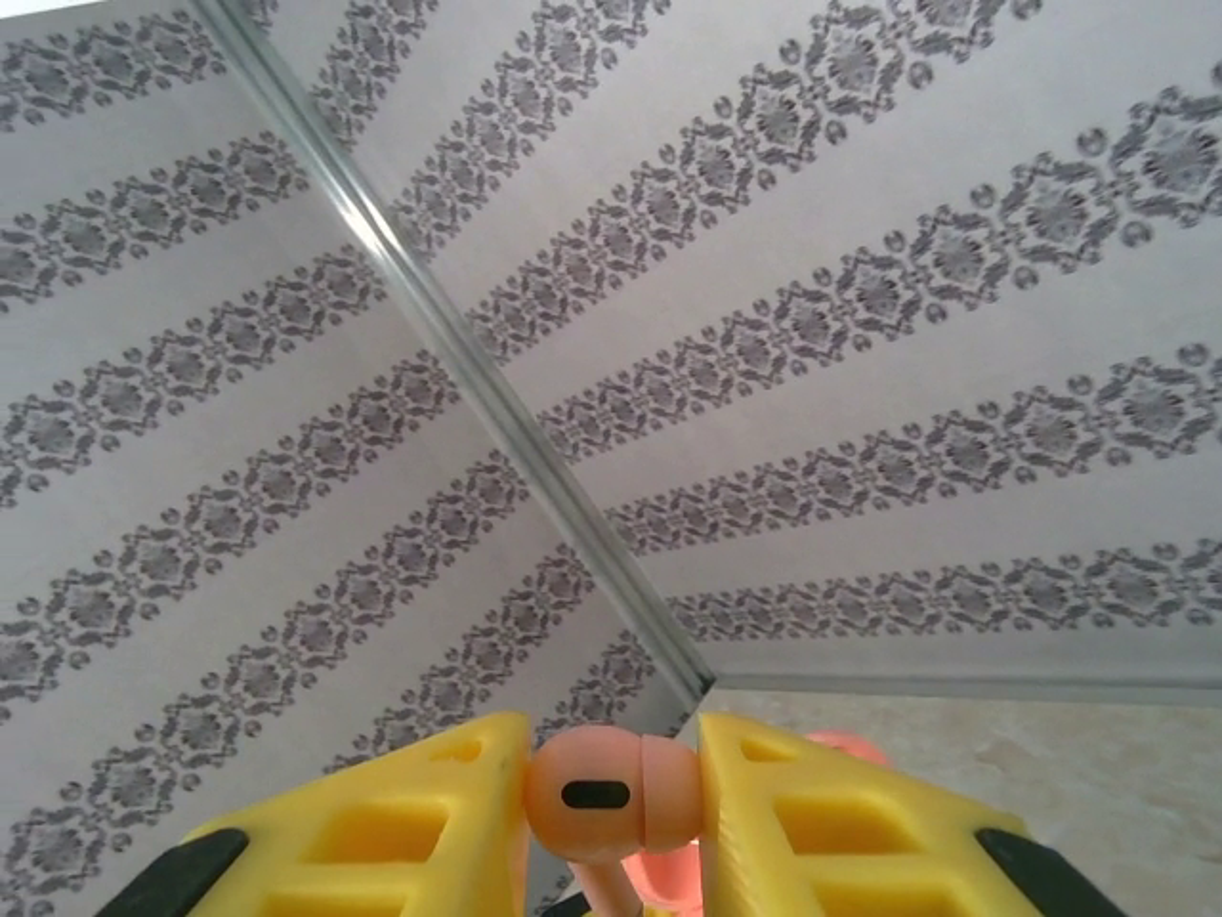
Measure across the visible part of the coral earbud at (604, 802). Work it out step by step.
True size: about 1.8 cm
Edge pixels: (539, 753), (667, 849)
Apparent size = sqrt((667 - 539)^2 + (849 - 753)^2) = 160 px
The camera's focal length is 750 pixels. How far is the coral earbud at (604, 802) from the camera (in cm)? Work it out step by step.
Depth = focal length * true size / apparent size = 750 * 1.8 / 160 = 8.4 cm
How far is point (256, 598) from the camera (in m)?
0.68
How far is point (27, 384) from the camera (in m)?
0.61
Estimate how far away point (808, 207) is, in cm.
51.6
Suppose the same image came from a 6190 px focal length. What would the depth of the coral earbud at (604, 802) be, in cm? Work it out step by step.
Depth = focal length * true size / apparent size = 6190 * 1.8 / 160 = 69.6 cm
